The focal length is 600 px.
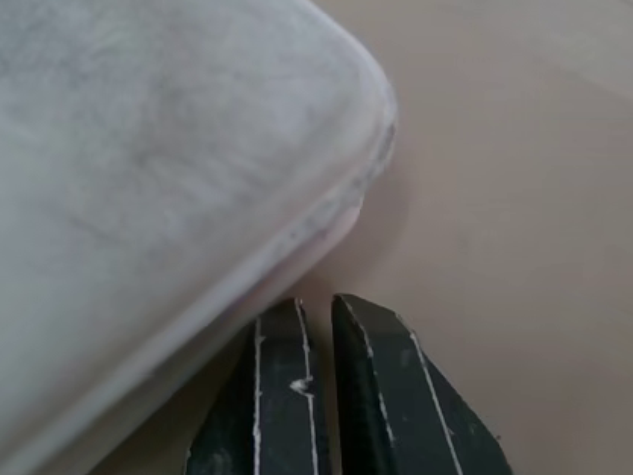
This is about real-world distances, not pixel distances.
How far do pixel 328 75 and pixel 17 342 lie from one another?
5.0cm

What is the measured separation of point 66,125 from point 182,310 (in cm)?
2.7

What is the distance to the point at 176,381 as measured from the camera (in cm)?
7.4

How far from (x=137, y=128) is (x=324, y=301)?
0.04 m

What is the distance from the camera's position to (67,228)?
0.07 m

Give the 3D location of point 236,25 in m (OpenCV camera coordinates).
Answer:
(-0.011, -0.028, 0.080)

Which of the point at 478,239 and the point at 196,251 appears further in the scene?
the point at 478,239

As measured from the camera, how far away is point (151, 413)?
74mm

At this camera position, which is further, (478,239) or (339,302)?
(478,239)

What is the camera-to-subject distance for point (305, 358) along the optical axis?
7.0 centimetres

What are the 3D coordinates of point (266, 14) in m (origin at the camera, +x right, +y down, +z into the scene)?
(-0.007, -0.030, 0.082)

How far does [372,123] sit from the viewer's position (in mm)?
78

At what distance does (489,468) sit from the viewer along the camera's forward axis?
6.3cm

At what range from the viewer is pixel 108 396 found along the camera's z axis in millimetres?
64

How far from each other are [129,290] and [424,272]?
5.8 cm

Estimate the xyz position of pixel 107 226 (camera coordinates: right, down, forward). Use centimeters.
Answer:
(-2.4, -0.1, 6.6)

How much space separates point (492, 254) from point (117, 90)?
0.238 ft

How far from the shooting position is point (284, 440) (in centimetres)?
6.2

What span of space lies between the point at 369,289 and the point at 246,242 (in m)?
0.03

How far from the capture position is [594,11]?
167mm
